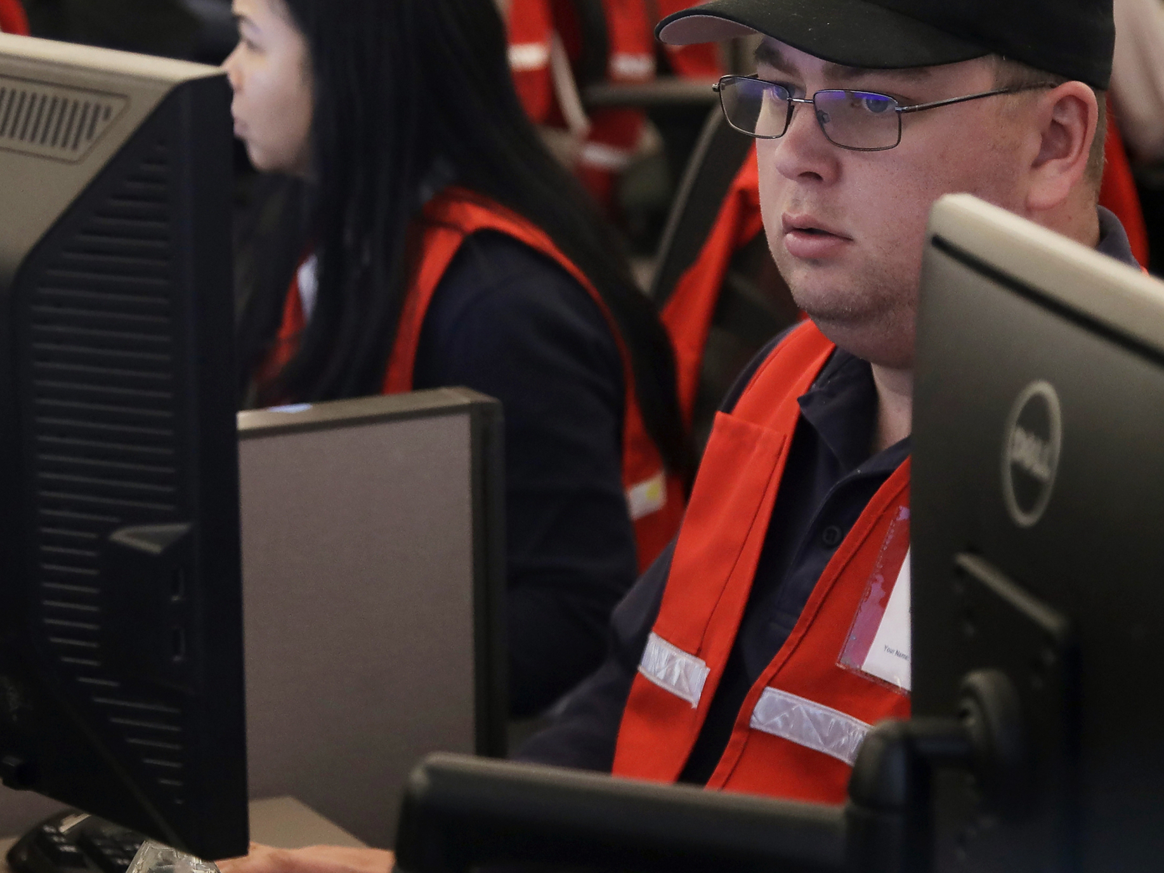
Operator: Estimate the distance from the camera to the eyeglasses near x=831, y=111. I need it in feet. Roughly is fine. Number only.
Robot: 6
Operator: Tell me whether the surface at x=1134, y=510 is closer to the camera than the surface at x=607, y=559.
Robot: yes
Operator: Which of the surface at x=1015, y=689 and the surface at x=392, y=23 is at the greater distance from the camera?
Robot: surface at x=392, y=23
